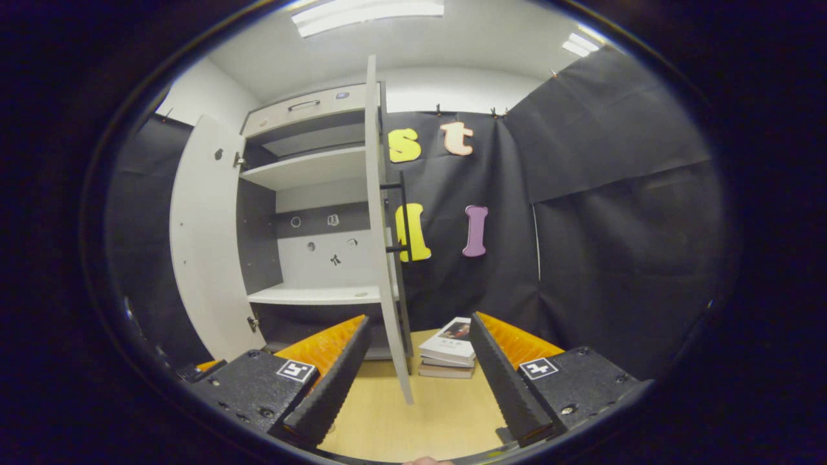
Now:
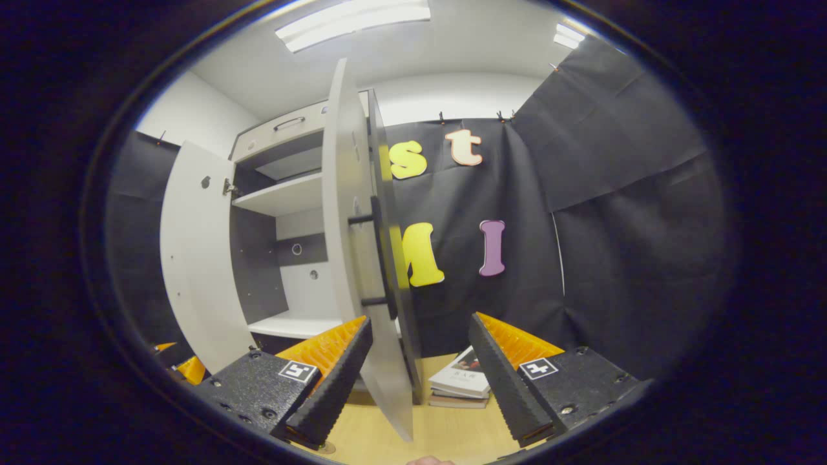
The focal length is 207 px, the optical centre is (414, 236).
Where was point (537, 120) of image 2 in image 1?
[529, 119]
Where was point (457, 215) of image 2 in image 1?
[446, 199]
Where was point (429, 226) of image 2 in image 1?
[419, 207]
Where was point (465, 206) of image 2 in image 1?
[453, 191]
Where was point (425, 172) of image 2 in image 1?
[418, 158]
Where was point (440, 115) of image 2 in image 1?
[438, 107]
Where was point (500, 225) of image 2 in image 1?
[484, 211]
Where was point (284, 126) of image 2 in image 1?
[298, 108]
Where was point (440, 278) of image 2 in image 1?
[427, 255]
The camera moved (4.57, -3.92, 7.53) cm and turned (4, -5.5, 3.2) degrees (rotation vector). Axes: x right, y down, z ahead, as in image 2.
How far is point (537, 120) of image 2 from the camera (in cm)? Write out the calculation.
In image 1: (529, 119)
Lens distortion: too large to triangulate
Depth by eye ≈ 76.7 cm
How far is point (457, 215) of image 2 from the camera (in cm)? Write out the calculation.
In image 1: (446, 199)
Lens distortion: small
Corrected for the turn = (446, 199) rotated by (-4, 5.5, -3.2) degrees = (465, 211)
Shift in x = 465 − 457 = 8 px, too small to triangulate
Depth by eye ≈ 90.6 cm
